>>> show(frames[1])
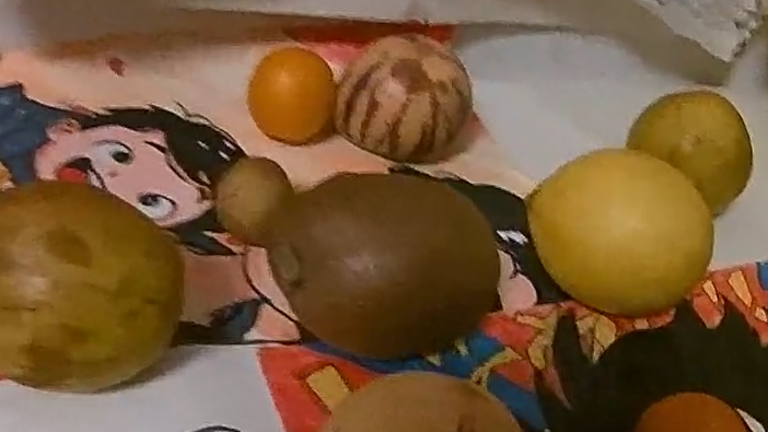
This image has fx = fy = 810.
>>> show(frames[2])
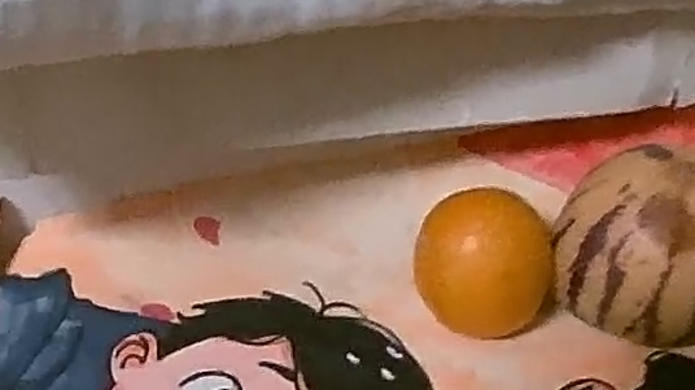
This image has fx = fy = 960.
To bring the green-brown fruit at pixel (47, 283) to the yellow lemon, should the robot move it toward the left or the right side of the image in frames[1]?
right
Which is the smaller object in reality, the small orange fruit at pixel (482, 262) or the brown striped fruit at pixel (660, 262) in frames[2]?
small orange fruit
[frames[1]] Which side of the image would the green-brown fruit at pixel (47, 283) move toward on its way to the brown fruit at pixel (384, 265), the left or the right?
right
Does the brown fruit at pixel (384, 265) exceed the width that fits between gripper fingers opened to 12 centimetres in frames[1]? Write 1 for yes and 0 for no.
0
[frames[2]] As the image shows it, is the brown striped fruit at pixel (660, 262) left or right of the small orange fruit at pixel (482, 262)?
right
